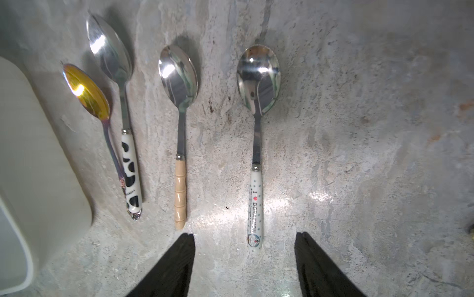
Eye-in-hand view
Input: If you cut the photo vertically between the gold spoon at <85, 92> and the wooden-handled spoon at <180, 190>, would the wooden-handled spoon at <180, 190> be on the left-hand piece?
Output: no
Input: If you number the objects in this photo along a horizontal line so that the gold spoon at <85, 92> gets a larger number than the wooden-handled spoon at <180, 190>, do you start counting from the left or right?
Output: right
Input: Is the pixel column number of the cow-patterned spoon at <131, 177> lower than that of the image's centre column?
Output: yes
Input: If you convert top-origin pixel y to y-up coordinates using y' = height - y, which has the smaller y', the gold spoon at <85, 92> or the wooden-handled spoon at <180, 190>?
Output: the wooden-handled spoon
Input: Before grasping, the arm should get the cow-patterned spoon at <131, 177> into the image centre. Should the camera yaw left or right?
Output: left
